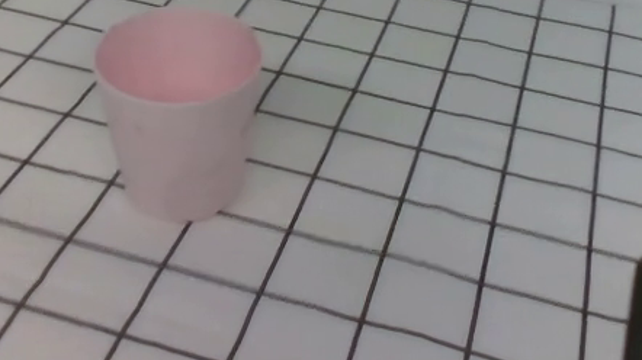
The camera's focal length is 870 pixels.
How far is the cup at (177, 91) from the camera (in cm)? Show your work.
Real size ≈ 10.4 cm
Edge pixels: (177, 7), (177, 219)
Size in pixels = 219 − 7 = 212 px
Depth = focal length × real size ÷ size in pixels = 870 × 10.4 ÷ 212 = 42.7 cm
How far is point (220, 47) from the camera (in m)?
0.433
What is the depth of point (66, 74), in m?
0.511
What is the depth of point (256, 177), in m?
0.455
